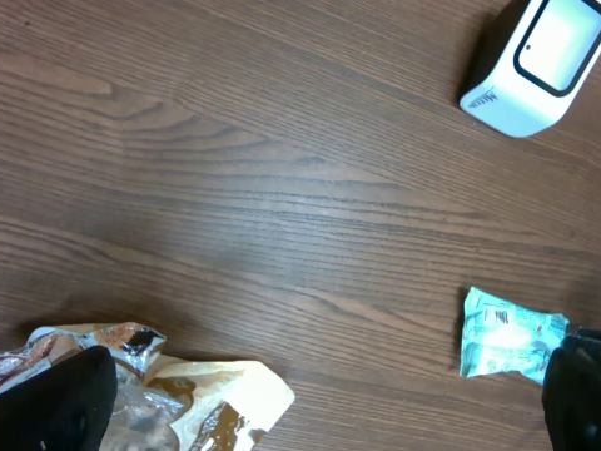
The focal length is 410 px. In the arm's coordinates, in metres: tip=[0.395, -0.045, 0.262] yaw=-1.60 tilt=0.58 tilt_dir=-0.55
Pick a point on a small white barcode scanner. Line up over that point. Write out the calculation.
Small white barcode scanner: pixel (546, 36)
Spot straight below the gripper: (227, 275)
Error right in the image ≈ 0.269 m
Error up in the image ≈ 0.216 m
Image right, in the arm's axes = (cos(yaw), sin(yaw)) = (cos(-1.60), sin(-1.60)) = (-0.029, -1.000)
Image up, in the arm's axes = (-sin(yaw), cos(yaw)) = (1.000, -0.029)
Move = error right × image right + error up × image up = 0.269 × (-0.029, -1.000) + 0.216 × (1.000, -0.029) = (0.208, -0.275) m
Goal = tip + move = (0.395, -0.045) + (0.208, -0.275) = (0.603, -0.320) m
Distance to move = √(0.208² + (-0.275)²) = 0.345 m
Already lined up (within 0.02 m)? 0.345 ≥ 0.02, so no
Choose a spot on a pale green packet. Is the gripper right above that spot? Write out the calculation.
Pale green packet: pixel (513, 336)
Spot straight below the gripper: (227, 275)
Error right in the image ≈ 0.287 m
Error up in the image ≈ -0.067 m
Image right, in the arm's axes = (cos(yaw), sin(yaw)) = (cos(-1.60), sin(-1.60)) = (-0.029, -1.000)
Image up, in the arm's axes = (-sin(yaw), cos(yaw)) = (1.000, -0.029)
Move = error right × image right + error up × image up = 0.287 × (-0.029, -1.000) + (-0.067) × (1.000, -0.029) = (-0.075, -0.285) m
Goal = tip + move = (0.395, -0.045) + (-0.075, -0.285) = (0.320, -0.330) m
Distance to move = √((-0.075)² + (-0.285)²) = 0.295 m
Lined up (within 0.02 m)? 0.295 ≥ 0.02, so no
